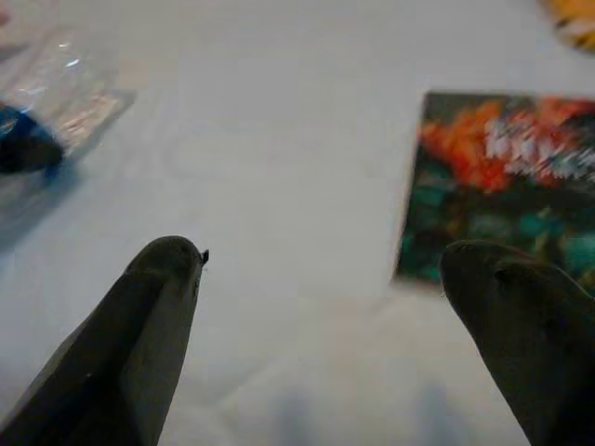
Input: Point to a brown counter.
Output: I'd need a view that shows the brown counter, and this one doesn't.
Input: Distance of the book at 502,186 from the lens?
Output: The depth of the book at 502,186 is 26.0 cm.
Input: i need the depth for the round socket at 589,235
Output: I'd need a view that shows the round socket, and this one doesn't.
